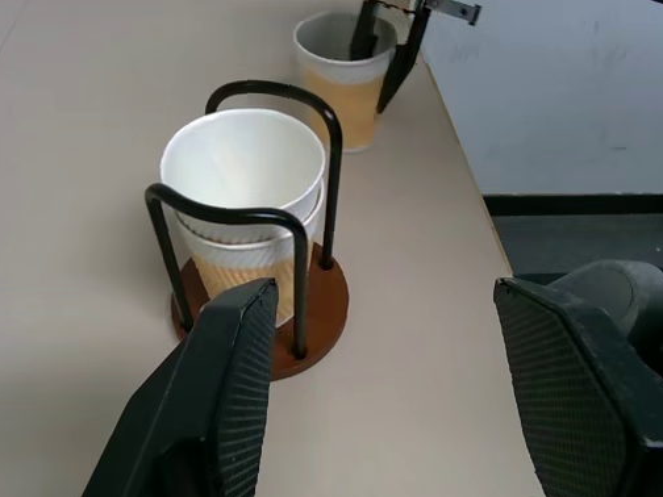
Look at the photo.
Let me check the distance from the surface at (50,83) to the surface at (188,186).
(1) 23 in
(2) 49 in
(3) 11 in
-> (3)
distance from camera to the surface at (188,186)?
(1) 10 in
(2) 19 in
-> (1)
Quick one: depth of the surface at (346,335)?
(1) 18 in
(2) 8 in
(3) 12 in
(4) 5 in
-> (3)
Calculate the distance from the surface at (596,375) to the surface at (346,335).
(1) 4 in
(2) 6 in
(3) 10 in
-> (3)
is the surface at (596,375) more distant from the lens than the surface at (443,166)
(1) Yes
(2) No
-> (2)
Next, the distance between the surface at (443,166) and the surface at (568,356).
(1) 22 in
(2) 13 in
-> (2)
